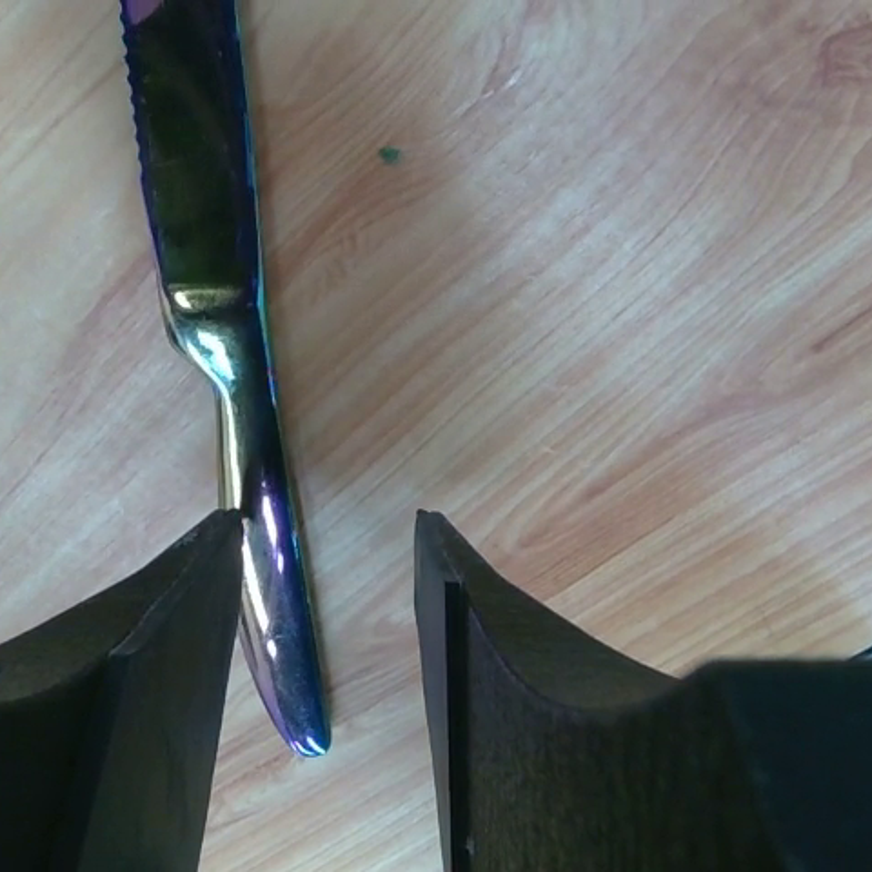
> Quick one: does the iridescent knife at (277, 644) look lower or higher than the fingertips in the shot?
Lower.
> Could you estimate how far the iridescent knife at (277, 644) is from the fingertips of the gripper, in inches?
1.4 inches.
